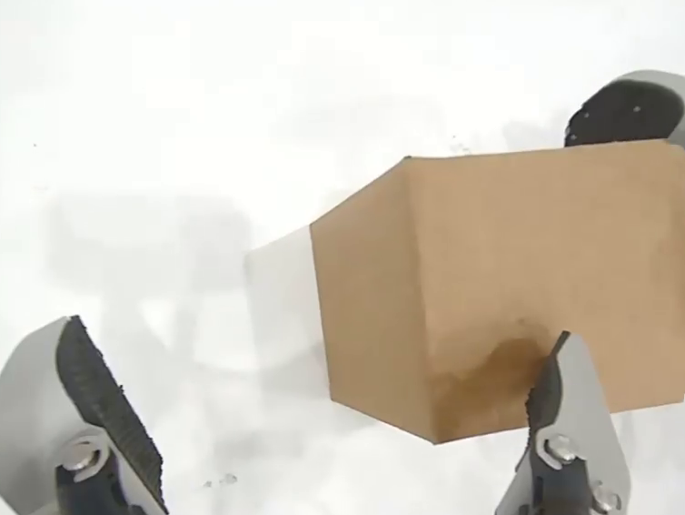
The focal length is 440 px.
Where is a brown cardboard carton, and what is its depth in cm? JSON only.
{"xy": [451, 273], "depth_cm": 11.8}
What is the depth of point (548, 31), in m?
0.255
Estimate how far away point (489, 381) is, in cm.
12.3
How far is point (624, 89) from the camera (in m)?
0.175
